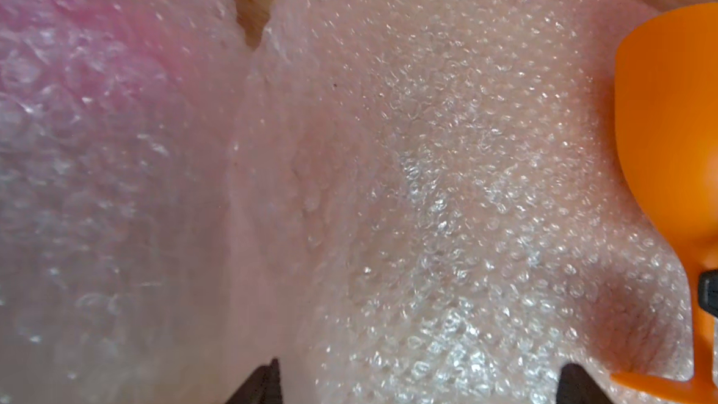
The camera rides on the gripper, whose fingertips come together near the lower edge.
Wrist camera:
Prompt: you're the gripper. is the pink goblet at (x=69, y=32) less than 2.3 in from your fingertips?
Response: No

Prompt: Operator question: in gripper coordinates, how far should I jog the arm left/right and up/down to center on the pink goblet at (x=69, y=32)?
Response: 3.3 in left, 2.7 in up

